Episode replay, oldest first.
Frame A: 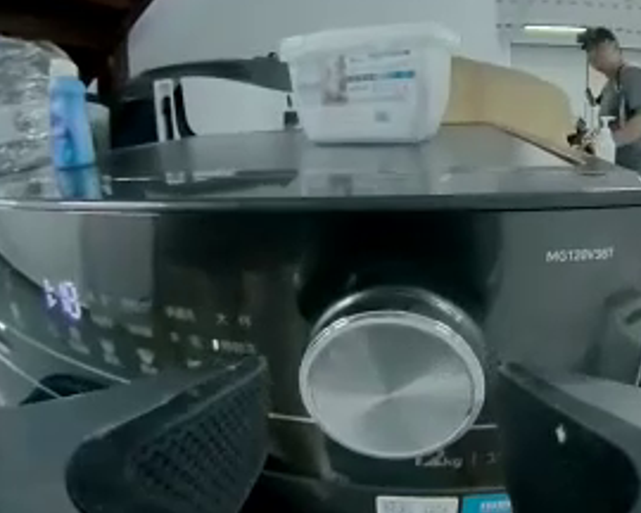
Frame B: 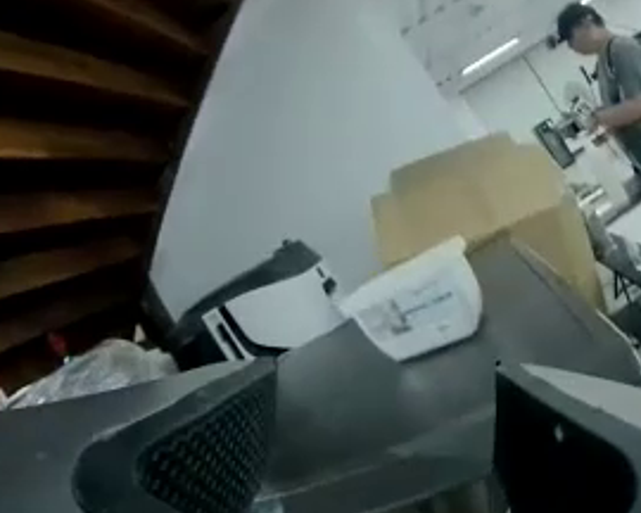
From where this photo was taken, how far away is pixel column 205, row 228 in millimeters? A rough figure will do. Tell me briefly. Close to 1868 mm.
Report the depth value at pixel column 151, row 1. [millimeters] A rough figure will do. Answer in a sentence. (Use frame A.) It's 1443 mm away.
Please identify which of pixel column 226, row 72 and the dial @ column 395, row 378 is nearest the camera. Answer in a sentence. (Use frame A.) It's the dial @ column 395, row 378.
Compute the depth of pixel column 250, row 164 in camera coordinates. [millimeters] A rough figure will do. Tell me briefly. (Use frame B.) Estimated at 1731 mm.
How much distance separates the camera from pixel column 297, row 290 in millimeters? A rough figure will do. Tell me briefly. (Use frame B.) 1324 mm or so.
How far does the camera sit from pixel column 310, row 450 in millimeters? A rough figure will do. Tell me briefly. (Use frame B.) Roughly 375 mm.
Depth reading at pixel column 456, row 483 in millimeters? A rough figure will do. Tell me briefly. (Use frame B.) Approximately 211 mm.
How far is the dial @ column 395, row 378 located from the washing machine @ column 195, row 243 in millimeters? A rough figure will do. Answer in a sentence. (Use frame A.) I'd say 91 mm.
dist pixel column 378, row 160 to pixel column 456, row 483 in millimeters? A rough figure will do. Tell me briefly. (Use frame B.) About 1558 mm.
